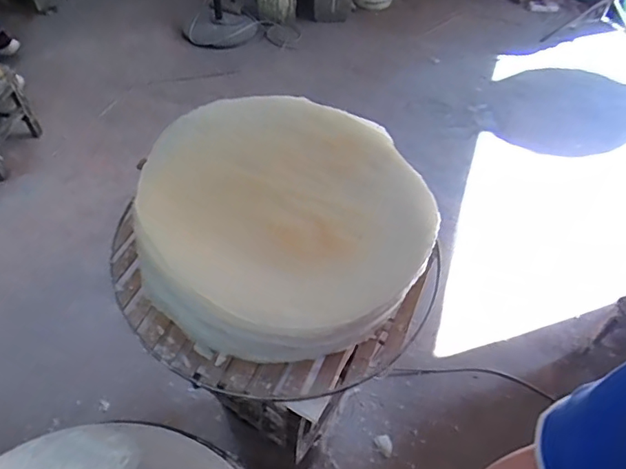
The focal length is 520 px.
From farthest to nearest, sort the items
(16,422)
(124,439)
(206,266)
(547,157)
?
(547,157) → (16,422) → (206,266) → (124,439)

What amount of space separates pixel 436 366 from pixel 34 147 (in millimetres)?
1851

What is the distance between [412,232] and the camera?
685 millimetres

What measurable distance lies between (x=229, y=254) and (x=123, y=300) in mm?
190

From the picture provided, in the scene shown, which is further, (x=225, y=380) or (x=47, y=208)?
(x=47, y=208)

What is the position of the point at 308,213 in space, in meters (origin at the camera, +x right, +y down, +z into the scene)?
(-0.005, -0.027, 0.684)

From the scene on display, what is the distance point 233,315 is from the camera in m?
0.58

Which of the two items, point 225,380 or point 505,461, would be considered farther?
point 225,380

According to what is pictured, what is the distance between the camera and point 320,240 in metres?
0.65

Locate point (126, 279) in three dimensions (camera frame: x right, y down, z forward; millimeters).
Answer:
(-253, 61, 709)

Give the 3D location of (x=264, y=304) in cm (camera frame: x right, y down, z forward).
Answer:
(-5.5, 8.0, 59.3)

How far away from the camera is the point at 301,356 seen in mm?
648

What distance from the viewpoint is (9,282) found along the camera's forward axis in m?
1.83

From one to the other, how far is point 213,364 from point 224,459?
0.14m

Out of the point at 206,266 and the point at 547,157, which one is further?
the point at 547,157

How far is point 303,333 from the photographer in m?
0.59

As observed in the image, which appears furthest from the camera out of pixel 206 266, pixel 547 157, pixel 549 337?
pixel 547 157

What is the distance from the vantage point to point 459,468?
1.40m

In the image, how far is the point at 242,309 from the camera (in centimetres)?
58.7

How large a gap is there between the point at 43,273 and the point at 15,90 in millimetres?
762

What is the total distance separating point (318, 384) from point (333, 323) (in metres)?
0.10

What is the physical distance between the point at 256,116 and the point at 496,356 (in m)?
1.21

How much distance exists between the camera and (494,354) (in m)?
1.63
